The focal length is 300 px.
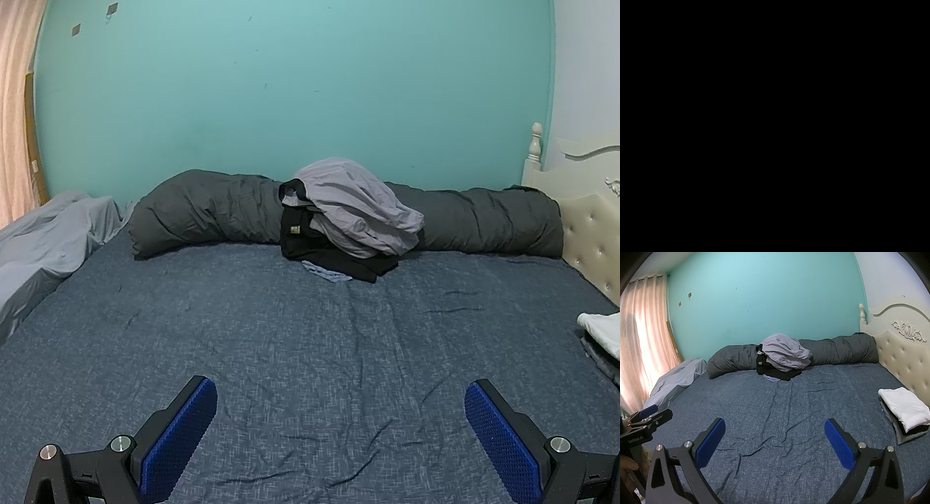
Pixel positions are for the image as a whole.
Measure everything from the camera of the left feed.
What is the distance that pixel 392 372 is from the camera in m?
0.555

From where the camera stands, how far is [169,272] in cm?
86.7

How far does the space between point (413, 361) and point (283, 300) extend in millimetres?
361

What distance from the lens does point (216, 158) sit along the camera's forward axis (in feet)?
4.057

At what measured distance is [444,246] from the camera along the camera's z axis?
103.2 cm

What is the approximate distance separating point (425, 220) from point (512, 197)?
1.408ft

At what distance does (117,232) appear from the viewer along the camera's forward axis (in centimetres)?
113.5

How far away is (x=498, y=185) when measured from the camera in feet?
4.057

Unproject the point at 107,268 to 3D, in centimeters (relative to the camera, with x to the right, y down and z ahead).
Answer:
(-70.6, 3.5, 87.4)

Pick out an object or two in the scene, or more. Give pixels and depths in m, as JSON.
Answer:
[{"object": "bed", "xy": [340, 346], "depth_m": 0.622}]

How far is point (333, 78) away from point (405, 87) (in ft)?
1.001

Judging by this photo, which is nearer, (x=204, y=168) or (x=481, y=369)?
(x=481, y=369)

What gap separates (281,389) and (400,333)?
0.308 metres

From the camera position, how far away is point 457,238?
101.7cm

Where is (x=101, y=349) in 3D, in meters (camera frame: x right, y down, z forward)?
(-0.494, 0.207, 0.549)

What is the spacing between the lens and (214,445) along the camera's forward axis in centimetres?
39.4

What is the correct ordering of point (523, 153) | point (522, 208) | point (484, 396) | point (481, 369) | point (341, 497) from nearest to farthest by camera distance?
point (484, 396)
point (341, 497)
point (481, 369)
point (522, 208)
point (523, 153)

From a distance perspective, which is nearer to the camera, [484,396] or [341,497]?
[484,396]
